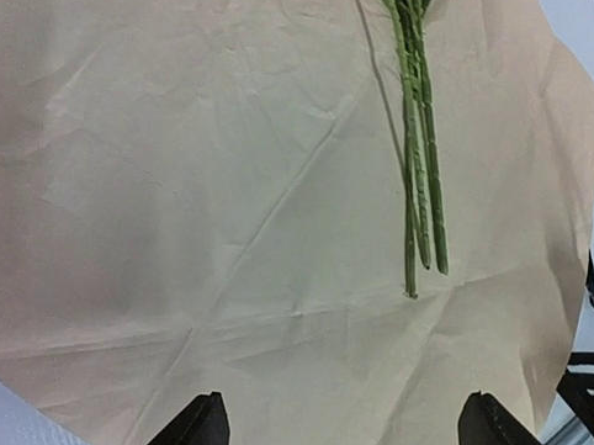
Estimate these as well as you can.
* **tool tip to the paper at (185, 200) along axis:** 11.9 cm
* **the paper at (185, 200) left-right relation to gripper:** Left
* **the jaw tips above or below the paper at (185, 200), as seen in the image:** Below
